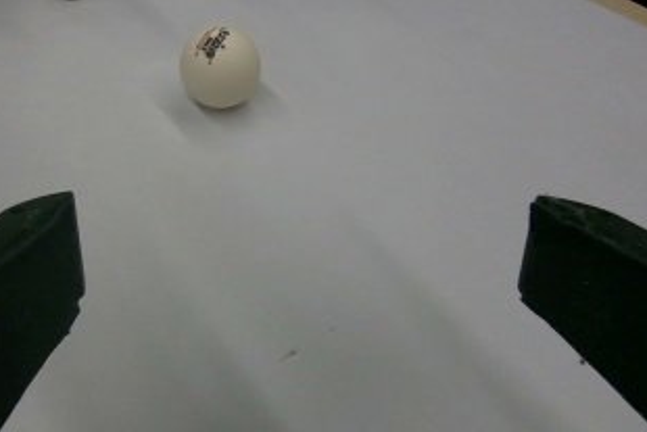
The width across the white ping-pong ball at <222, 55> works out to 0.037 m.
